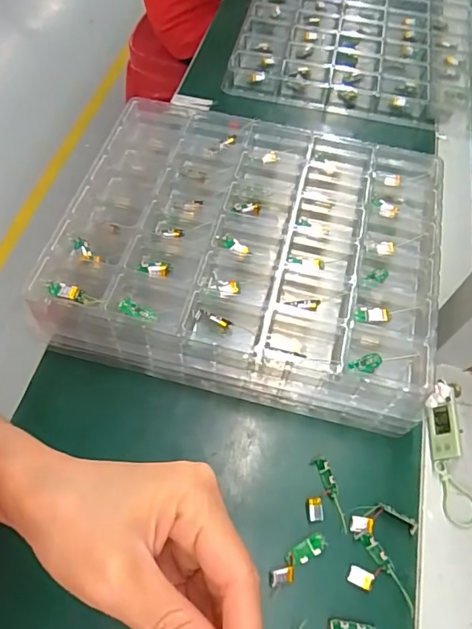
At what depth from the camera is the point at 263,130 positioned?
443 millimetres

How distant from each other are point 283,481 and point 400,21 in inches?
23.70

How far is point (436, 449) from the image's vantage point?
355 millimetres

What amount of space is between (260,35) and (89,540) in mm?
599

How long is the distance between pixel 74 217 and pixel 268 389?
20.1 cm

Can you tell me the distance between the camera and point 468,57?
598mm

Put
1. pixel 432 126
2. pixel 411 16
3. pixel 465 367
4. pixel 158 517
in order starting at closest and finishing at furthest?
pixel 158 517, pixel 465 367, pixel 432 126, pixel 411 16

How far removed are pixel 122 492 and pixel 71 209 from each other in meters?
0.255

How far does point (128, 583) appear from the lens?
0.176 meters

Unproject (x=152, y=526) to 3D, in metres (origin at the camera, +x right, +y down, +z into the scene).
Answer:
(-0.033, 0.083, 0.188)

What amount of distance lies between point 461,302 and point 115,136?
1.054 feet

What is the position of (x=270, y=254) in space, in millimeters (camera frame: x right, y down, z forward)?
(29, -50, 400)

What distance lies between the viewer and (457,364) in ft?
1.283

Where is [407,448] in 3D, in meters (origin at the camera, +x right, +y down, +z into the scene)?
(0.128, 0.100, 0.358)

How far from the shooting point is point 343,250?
387 millimetres

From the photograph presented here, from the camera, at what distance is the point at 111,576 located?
175 millimetres

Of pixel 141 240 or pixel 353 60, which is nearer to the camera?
pixel 141 240

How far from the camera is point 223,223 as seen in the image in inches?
15.41

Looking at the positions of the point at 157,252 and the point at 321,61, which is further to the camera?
the point at 321,61

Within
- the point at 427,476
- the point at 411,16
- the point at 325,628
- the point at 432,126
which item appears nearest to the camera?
the point at 325,628

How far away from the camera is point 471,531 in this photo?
0.333m

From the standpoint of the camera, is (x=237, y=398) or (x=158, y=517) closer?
(x=158, y=517)

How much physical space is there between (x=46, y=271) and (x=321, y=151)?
0.861ft
